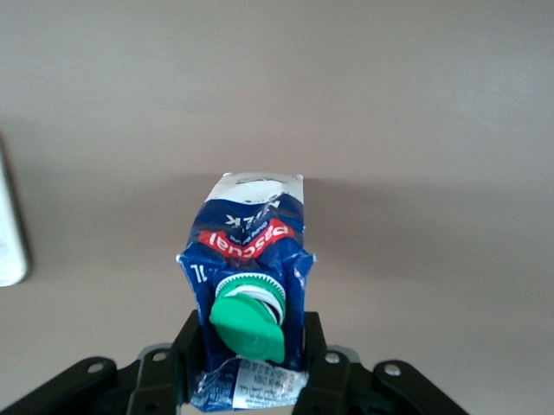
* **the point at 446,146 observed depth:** 40.7 cm
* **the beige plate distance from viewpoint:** Beige plate not found
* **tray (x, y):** Not in the image
